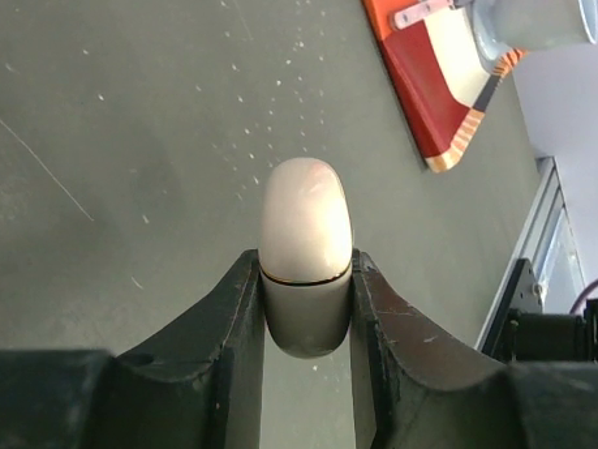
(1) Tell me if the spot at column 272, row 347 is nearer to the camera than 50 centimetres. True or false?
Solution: true
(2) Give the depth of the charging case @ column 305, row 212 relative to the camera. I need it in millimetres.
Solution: approx. 118 millimetres
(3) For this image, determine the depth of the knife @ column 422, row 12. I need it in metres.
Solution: approx. 0.381 metres
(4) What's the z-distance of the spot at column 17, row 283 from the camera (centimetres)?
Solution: approx. 16.1 centimetres
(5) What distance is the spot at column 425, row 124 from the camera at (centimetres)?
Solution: approx. 36.0 centimetres
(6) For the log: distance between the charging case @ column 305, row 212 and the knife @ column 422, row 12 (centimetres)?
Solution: approx. 32.2 centimetres
